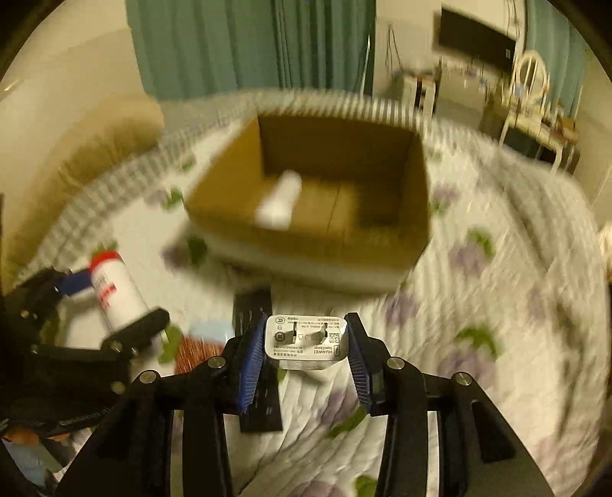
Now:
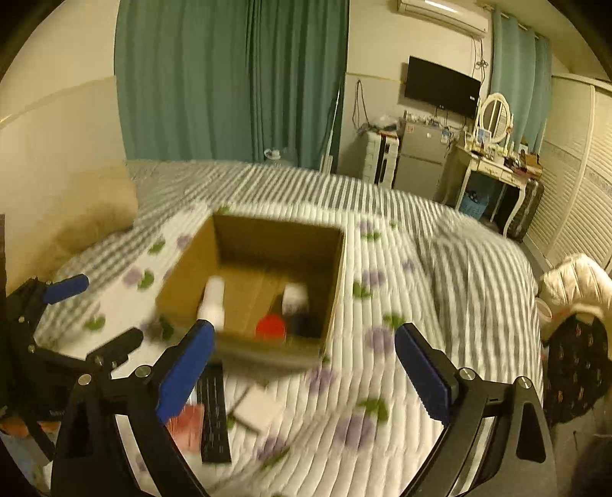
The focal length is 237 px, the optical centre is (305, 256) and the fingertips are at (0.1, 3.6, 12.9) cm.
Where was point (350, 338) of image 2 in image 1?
[432, 257]
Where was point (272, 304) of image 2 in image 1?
[332, 216]
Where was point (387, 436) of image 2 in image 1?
[505, 376]
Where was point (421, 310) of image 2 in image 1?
[507, 226]
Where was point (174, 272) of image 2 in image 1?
[212, 171]
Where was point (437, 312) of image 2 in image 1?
[525, 229]
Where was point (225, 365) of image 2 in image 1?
[274, 292]
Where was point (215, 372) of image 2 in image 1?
[261, 302]
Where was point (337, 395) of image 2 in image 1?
[423, 328]
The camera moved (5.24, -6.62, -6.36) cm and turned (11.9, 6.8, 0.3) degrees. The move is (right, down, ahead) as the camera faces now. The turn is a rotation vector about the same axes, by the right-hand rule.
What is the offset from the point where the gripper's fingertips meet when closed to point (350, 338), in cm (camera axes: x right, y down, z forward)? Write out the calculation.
In image 1: (432, 257)
Lens distortion: too large to triangulate
Depth ≈ 32.1 cm
Right of the camera ≈ 6.5 cm
Down from the camera ≈ 11.9 cm
From the fingertips = (right, down, depth) − fingertips = (6.5, 11.9, 32.1) − (0.1, 3.6, 12.9) = (6.4, 8.3, 19.2) cm
Is that point where the fingertips would close? no
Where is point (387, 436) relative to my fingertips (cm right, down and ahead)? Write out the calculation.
In image 1: (505, 376)
Lens distortion: too large to triangulate
Depth ≈ 16.6 cm
Right of the camera ≈ 7.8 cm
Down from the camera ≈ 17.2 cm
From the fingertips = (right, down, depth) − fingertips = (7.8, 17.2, 16.6) − (0.1, 3.6, 12.9) = (7.7, 13.6, 3.7) cm
Is that point where the fingertips would close? no
